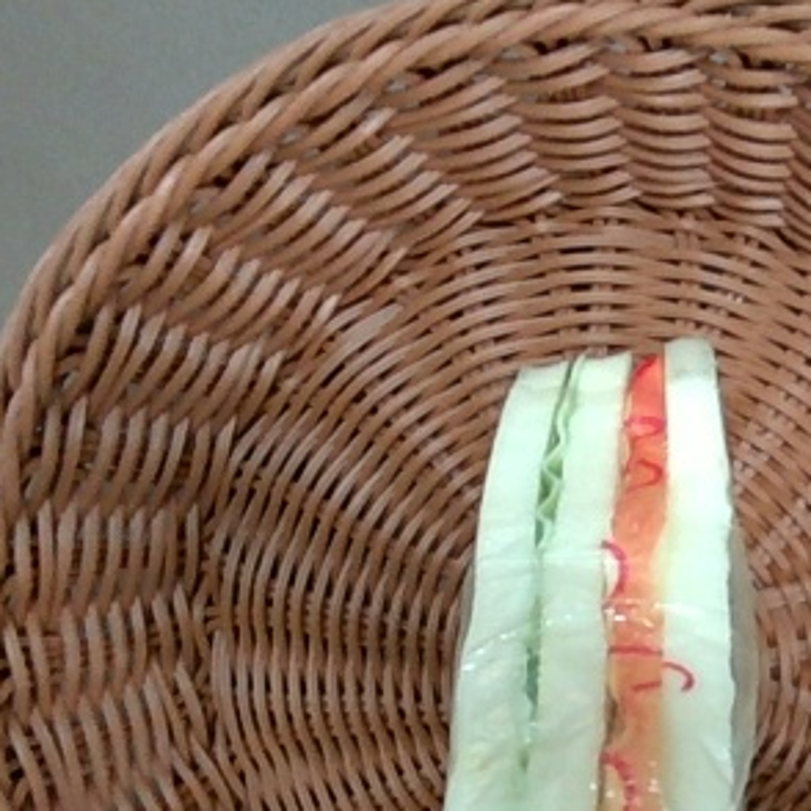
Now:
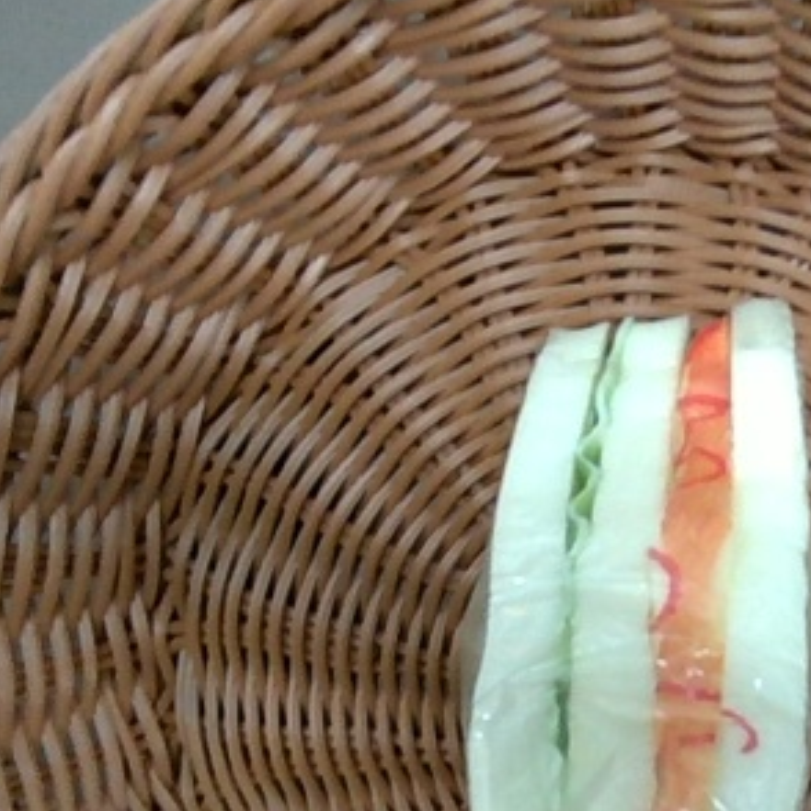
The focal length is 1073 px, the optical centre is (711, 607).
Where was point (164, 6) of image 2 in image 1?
[208, 102]
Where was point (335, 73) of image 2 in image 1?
[346, 149]
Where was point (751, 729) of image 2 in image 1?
[680, 668]
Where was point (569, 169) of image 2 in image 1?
[541, 220]
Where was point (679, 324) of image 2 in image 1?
[625, 359]
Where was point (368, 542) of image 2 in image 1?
[374, 535]
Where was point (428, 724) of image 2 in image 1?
[428, 689]
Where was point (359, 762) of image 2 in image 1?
[369, 724]
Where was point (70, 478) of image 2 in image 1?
[126, 484]
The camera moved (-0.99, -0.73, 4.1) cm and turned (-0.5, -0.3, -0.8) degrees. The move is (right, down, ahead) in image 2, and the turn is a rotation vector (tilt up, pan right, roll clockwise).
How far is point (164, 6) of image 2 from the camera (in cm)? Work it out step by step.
Same point in image 1: (208, 102)
Lens distortion: small
With the camera's turn undone = (208, 102) rotated by (0.5, 0.3, 0.8) degrees = (220, 85)
Disparity in y = 85 - 6 = 79 px
Pixels from centre = 85 - 607 = -522 px
Depth = (focal length · move down - pixels from centre · move ahead) / disparity = (1073 · (-0.73) - (-522) · 4.1) / 79 = (-783.29 - (-2140.2)) / 79 = 1356.91 / 79 = 17.2 cm
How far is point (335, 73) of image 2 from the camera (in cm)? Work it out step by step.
Same point in image 1: (346, 149)
Lens distortion: small
With the camera's turn undone = (346, 149) rotated by (0.5, 0.3, 0.8) degrees = (357, 134)
Disparity in y = 134 - 73 = 61 px
Pixels from centre = 134 - 607 = -473 px
Depth = (focal length · move down - pixels from centre · move ahead) / disparity = (1073 · (-0.73) - (-473) · 4.1) / 61 = (-783.29 - (-1939.3)) / 61 = 1156.01 / 61 = 19.0 cm
